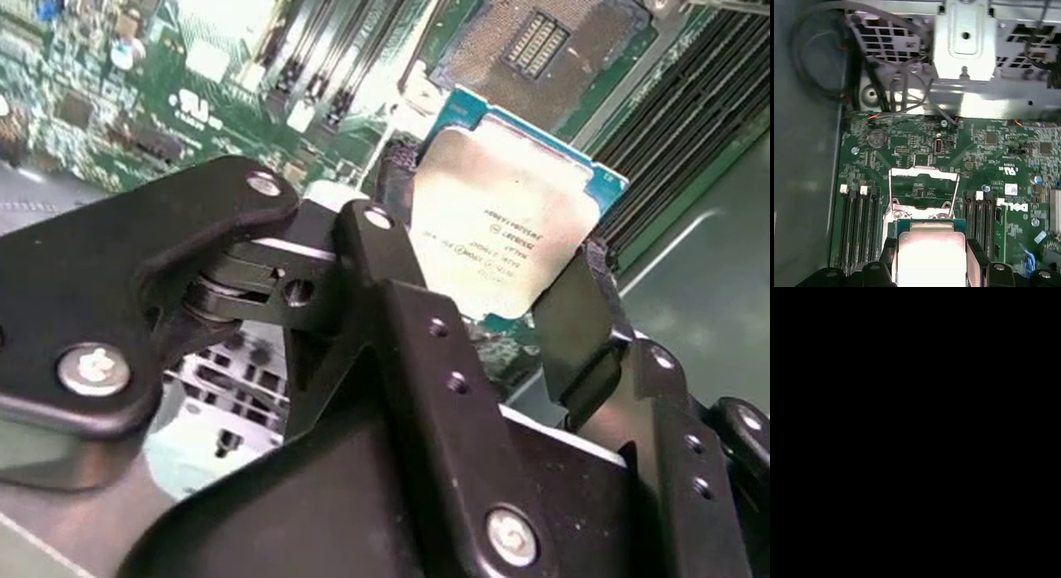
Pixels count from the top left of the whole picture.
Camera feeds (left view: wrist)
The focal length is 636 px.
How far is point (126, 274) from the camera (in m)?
0.074
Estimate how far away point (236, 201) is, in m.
0.097
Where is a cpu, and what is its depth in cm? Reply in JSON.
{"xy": [510, 225], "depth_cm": 14.7}
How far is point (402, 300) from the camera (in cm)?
8.8
